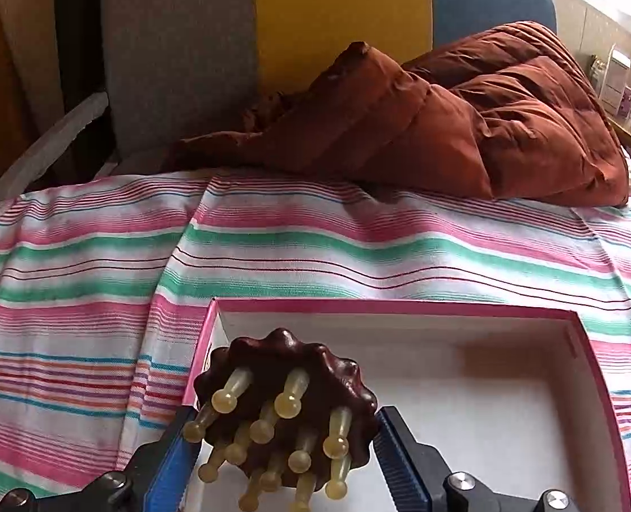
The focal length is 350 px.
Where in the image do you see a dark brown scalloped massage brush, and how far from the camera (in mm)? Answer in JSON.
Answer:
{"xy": [285, 416], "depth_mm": 88}

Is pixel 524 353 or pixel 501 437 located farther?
pixel 524 353

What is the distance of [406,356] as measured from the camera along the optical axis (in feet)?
0.517

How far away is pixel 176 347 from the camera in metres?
0.161

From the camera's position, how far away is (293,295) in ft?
0.621

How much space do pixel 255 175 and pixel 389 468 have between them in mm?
243

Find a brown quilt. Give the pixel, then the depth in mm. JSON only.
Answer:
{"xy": [435, 121], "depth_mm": 233}

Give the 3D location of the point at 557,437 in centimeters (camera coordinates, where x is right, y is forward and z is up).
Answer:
(12.3, 12.4, -8.1)

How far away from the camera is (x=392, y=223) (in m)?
0.240

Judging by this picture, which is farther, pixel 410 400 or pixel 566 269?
pixel 566 269

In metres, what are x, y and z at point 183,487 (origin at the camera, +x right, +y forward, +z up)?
(-0.038, 0.079, -0.066)

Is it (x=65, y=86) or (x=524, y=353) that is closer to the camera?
(x=524, y=353)

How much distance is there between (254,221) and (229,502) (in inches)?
6.95

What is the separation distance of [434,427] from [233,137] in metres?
0.248

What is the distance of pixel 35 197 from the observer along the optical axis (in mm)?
290

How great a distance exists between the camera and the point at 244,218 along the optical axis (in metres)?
0.240

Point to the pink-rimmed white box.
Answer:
(595, 378)

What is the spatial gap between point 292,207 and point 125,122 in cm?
72.2

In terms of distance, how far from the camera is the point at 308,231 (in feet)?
0.761

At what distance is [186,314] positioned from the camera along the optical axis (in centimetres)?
17.6
